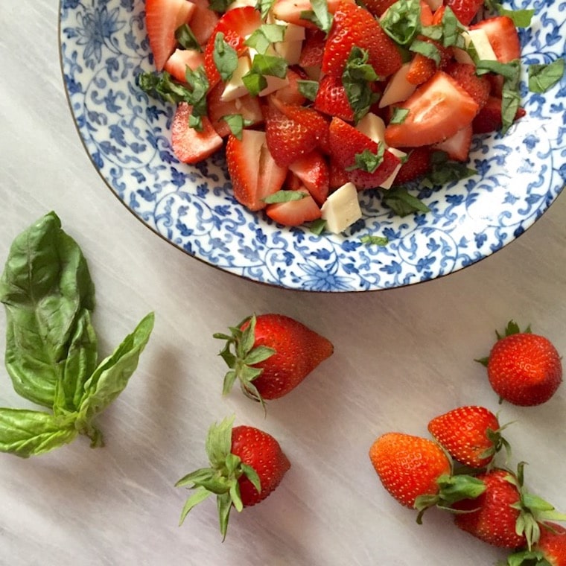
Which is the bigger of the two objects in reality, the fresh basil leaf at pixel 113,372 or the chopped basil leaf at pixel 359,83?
The fresh basil leaf is the bigger object.
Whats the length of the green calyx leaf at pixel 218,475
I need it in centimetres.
4.8 cm.
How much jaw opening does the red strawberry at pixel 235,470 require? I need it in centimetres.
Just about 3.3 cm.
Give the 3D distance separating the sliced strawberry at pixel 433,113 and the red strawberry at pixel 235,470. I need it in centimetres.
The distance is about 15.5 cm.
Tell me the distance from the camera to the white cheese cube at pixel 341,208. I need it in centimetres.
Somewhere near 37.6 cm.
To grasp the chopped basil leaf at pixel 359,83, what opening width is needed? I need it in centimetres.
My estimate is 1.4 cm.
